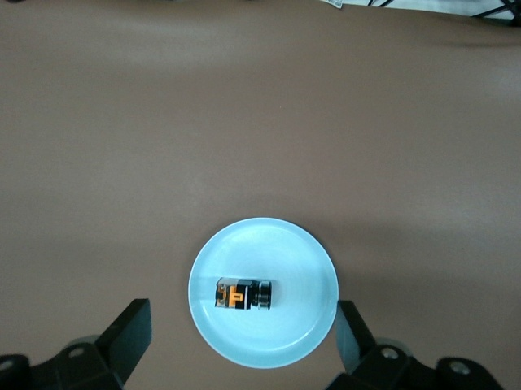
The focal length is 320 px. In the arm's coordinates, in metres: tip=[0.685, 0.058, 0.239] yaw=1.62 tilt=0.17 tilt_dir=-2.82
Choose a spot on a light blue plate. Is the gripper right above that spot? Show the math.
Light blue plate: at (256, 248)
Going straight down, the gripper lands at: (264, 260)
Offset right in the picture ≈ -0.010 m
Offset up in the picture ≈ 0.017 m
Picture right, in the arm's axes = (cos(yaw), sin(yaw)) = (cos(1.62), sin(1.62)) = (-0.049, 0.999)
Picture up, in the arm's axes = (-sin(yaw), cos(yaw)) = (-0.999, -0.049)
Move = offset right × picture right + offset up × picture up = -0.010 × (-0.049, 0.999) + 0.017 × (-0.999, -0.049) = (-0.016, -0.011) m
Target = tip + move = (0.685, 0.058) + (-0.016, -0.011) = (0.669, 0.047) m
Distance to move = √((-0.016)² + (-0.011)²) = 0.019 m
Lined up (within 0.02 m)? 0.019 < 0.02, so yes
